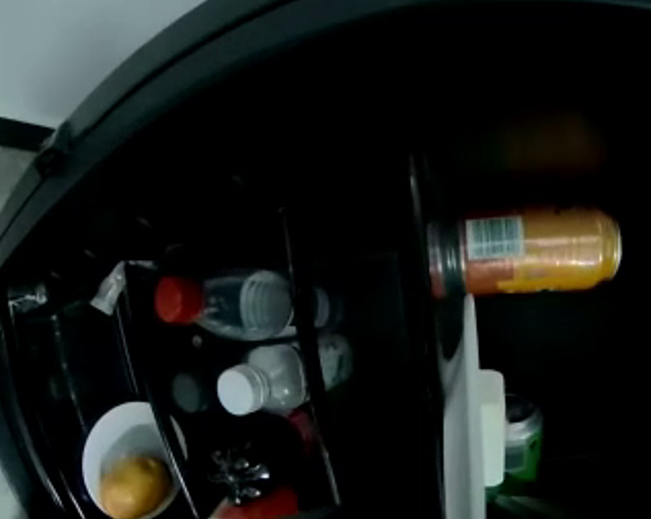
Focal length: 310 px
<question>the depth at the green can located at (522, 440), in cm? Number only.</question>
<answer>18.4</answer>
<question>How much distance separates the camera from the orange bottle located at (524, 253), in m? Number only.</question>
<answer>0.177</answer>
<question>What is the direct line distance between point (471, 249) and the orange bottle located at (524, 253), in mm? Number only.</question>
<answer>36</answer>
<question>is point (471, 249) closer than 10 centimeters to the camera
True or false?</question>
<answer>False</answer>
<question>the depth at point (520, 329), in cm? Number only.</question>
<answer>28.9</answer>
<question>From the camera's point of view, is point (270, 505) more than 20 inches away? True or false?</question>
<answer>False</answer>
